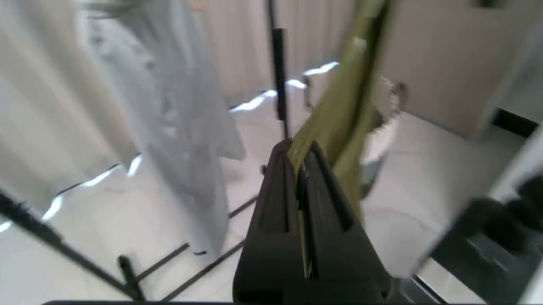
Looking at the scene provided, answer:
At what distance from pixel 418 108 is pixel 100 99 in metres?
1.583

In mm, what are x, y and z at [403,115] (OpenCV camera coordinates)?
(753, -217, 1532)

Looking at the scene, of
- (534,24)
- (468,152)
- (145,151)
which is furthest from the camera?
(468,152)

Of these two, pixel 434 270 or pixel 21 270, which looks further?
pixel 21 270

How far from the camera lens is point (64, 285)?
1029 mm

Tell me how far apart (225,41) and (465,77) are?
3.796 feet

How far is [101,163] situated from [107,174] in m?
0.072

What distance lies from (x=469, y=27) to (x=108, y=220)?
5.868ft

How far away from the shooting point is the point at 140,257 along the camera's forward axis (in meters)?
1.085

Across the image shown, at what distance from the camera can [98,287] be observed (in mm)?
1017

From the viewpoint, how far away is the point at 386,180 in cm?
123.7

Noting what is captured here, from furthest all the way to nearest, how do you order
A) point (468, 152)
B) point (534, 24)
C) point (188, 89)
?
point (468, 152) → point (534, 24) → point (188, 89)

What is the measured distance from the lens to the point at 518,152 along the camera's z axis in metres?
1.292

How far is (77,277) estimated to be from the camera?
41.24 inches

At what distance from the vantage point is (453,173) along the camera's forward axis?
123.4cm

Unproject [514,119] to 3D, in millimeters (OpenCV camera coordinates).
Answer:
(1214, -175, 1339)

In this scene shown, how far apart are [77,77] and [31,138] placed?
0.315 m

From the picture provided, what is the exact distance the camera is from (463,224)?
21.71 inches

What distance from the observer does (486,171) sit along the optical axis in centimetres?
122.3

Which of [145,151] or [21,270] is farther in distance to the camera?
[21,270]

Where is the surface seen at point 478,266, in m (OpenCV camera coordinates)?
(0.384, 0.206, 0.496)

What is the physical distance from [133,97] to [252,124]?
1151 mm

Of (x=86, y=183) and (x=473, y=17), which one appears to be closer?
(x=473, y=17)
